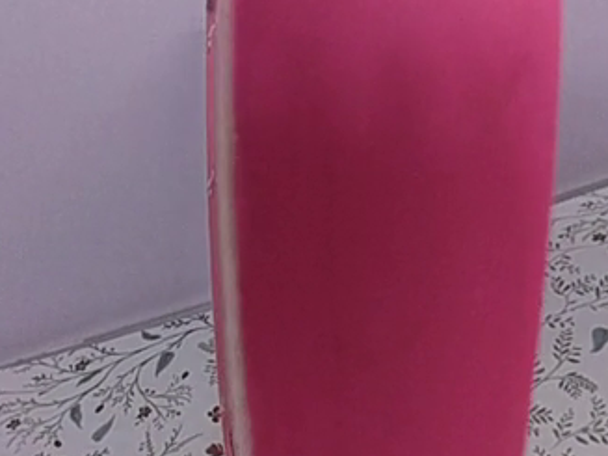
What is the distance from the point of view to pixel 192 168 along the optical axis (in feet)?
1.922

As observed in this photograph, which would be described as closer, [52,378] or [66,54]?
[66,54]

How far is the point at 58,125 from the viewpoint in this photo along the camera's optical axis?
1.771ft

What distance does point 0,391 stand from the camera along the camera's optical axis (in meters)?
0.594

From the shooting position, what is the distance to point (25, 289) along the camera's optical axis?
610 millimetres

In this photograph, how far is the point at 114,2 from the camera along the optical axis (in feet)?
1.632

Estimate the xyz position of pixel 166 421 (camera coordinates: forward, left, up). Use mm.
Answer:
(522, 120, -166)

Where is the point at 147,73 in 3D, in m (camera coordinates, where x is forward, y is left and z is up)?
(0.534, 0.138, 0.134)

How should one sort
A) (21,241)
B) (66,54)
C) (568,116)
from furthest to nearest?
1. (568,116)
2. (21,241)
3. (66,54)

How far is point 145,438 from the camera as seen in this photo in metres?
0.510

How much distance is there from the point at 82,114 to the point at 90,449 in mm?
293

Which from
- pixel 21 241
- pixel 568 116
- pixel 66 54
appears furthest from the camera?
pixel 568 116

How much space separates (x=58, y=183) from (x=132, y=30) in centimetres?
16.0

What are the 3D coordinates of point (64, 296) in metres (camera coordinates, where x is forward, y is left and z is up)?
(0.625, 0.249, -0.071)

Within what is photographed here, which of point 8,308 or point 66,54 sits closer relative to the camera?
point 66,54

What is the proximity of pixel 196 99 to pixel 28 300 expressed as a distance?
276 mm

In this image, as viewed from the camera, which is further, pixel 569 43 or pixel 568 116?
pixel 568 116

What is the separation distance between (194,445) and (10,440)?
0.194 metres

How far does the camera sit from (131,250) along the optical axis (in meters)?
0.613

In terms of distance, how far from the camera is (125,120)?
55.1 cm

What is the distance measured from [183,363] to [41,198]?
0.205 m

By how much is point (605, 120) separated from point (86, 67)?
549mm

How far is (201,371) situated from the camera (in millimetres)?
564
